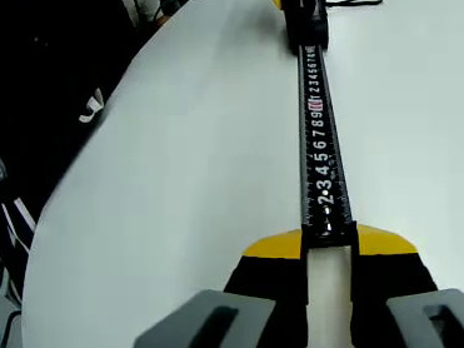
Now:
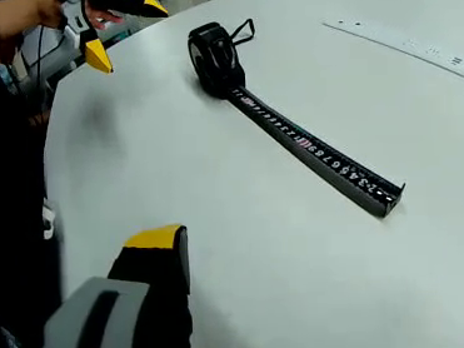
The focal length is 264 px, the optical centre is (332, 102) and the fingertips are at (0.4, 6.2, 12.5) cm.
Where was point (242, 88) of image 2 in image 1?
[319, 49]
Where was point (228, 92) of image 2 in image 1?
[300, 47]
